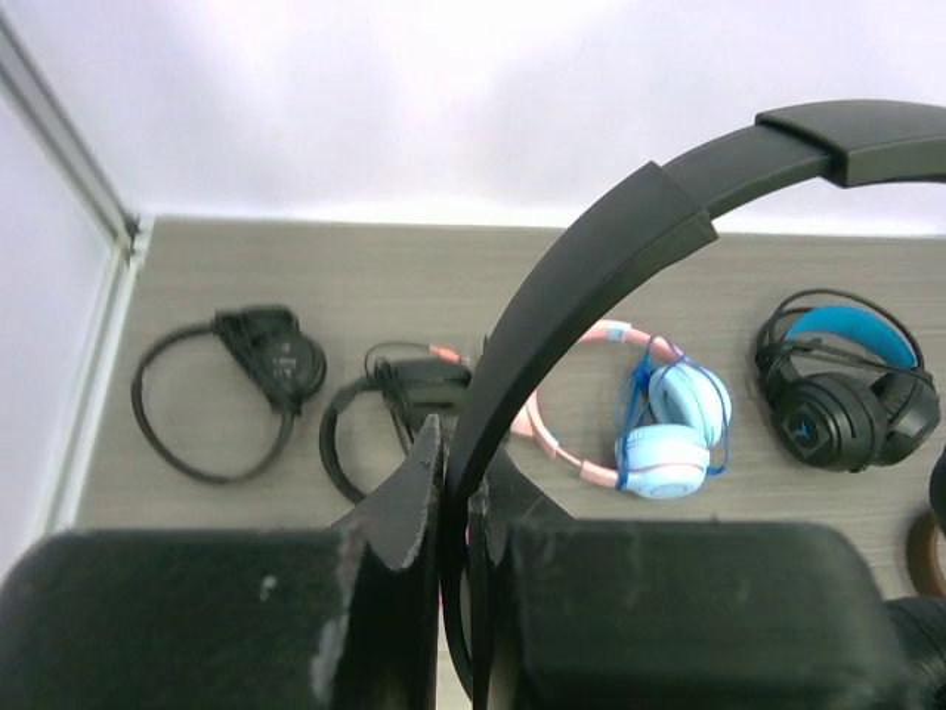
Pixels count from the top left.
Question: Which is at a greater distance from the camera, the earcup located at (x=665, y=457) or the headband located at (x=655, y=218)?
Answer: The earcup is the more distant one.

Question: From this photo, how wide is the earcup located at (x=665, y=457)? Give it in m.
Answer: 0.084 meters

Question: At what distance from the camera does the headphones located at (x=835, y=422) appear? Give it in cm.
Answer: The headphones located at (x=835, y=422) sits about 54.5 centimeters away.

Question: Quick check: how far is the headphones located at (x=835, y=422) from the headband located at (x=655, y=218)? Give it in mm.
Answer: roughly 571 millimeters

